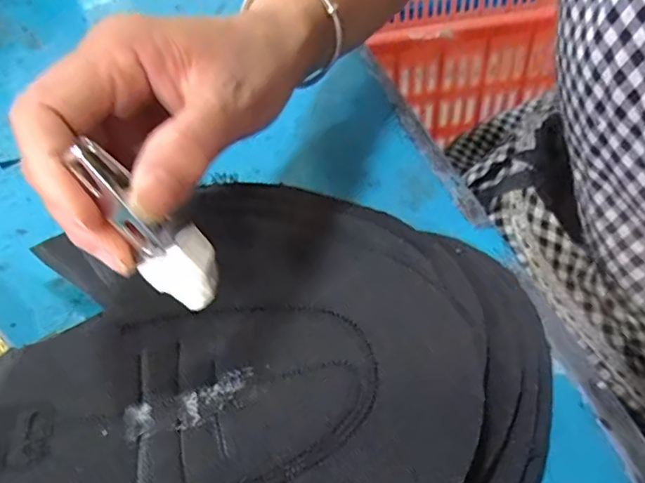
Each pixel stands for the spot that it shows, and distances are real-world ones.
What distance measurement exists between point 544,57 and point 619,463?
1.982 ft

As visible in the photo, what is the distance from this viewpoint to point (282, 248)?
248 mm

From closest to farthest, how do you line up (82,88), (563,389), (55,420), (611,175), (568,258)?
(82,88), (55,420), (563,389), (611,175), (568,258)

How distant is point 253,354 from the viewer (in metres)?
0.212

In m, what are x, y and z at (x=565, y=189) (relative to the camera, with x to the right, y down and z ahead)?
(0.147, -0.031, 0.330)

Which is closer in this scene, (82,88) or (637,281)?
(82,88)

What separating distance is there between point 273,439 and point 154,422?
0.044 metres

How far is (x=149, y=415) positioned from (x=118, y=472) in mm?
21

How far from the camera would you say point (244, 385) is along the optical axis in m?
0.203

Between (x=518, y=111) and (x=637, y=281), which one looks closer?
(x=637, y=281)

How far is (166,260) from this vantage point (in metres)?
0.176

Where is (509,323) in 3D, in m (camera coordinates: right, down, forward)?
(0.081, 0.035, 0.235)

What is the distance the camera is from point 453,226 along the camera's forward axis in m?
0.284

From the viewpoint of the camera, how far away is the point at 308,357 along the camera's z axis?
0.210 metres

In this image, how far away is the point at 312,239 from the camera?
0.825ft

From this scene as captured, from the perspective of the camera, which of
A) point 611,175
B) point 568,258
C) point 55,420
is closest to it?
point 55,420

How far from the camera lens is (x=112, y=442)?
0.188m

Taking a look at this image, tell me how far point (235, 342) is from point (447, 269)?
100mm

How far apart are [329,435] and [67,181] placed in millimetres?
119

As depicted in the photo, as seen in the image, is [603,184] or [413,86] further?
[413,86]

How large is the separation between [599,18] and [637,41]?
0.071 ft

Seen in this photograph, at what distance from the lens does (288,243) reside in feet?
0.820

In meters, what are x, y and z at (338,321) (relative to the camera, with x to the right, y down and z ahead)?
(0.006, 0.033, 0.221)
